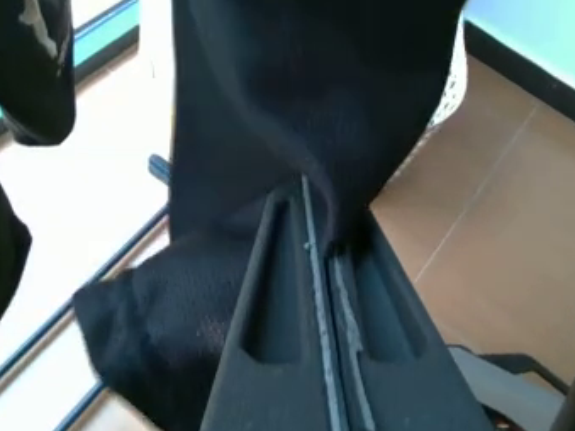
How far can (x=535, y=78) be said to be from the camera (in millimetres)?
1692

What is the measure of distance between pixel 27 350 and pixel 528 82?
1577 millimetres

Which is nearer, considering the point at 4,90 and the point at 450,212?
the point at 4,90

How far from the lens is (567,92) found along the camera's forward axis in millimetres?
1649

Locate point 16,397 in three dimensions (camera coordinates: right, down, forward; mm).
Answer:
(-536, 360, 1057)

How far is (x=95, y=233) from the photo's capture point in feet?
4.147

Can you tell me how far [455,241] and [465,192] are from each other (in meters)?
0.164

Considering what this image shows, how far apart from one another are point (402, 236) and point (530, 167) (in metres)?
0.476

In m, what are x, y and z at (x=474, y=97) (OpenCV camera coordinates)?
(0.565, -0.358, 1.675)

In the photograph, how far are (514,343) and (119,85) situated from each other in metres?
1.212

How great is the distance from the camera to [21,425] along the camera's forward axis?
103.3cm

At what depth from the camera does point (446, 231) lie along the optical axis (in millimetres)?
1404

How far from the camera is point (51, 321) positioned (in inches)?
44.29

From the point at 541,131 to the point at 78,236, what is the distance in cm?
133.0

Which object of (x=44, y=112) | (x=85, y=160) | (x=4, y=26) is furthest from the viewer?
(x=85, y=160)

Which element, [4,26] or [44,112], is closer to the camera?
[4,26]

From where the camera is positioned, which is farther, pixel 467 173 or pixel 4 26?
pixel 467 173

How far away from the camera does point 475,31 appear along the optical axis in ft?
5.688

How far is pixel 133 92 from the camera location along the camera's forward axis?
4.949 feet

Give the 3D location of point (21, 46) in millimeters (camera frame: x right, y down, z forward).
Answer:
(-208, -132, 421)

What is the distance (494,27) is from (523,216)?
24.87 inches

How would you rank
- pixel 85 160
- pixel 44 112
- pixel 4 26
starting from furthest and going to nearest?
pixel 85 160 > pixel 44 112 > pixel 4 26

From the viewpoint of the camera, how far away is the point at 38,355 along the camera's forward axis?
1.104 metres
